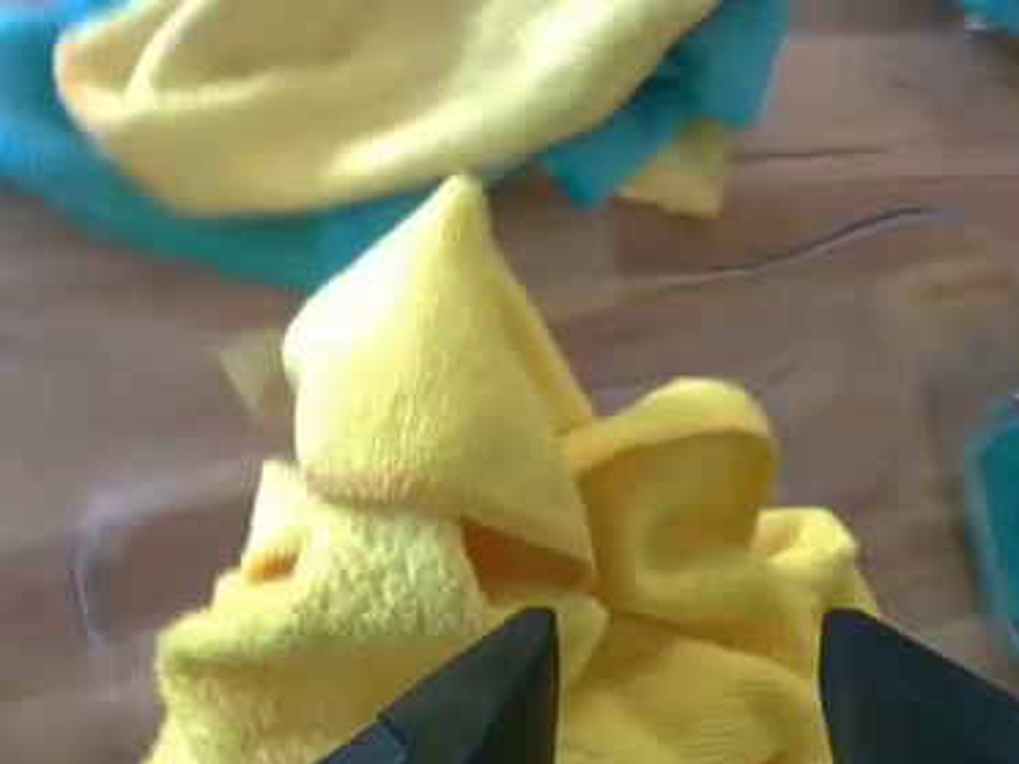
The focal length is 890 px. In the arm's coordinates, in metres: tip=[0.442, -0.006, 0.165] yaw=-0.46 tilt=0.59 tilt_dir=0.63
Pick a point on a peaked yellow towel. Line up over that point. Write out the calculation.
Peaked yellow towel: pixel (532, 521)
Where the gripper would land: (491, 651)
Offset right in the image: about -0.009 m, after correcting for the viewing angle (in raw pixels, the point is right of the landing spot)
Offset up in the image: about 0.025 m
Image right, in the arm's axes = (cos(yaw), sin(yaw)) = (cos(-0.46), sin(-0.46)) = (0.896, -0.444)
Image up, in the arm's axes = (-sin(yaw), cos(yaw)) = (0.444, 0.896)
Move = offset right * image right + offset up * image up = -0.009 * (0.896, -0.444) + 0.025 * (0.444, 0.896) = (0.003, 0.026) m
Target = tip + move = (0.442, -0.006) + (0.003, 0.026) = (0.445, 0.020) m
Distance to move = sqrt(0.003^2 + 0.026^2) = 0.026 m
Lined up before moving (within 0.02 m)? 0.026 >= 0.02, so no
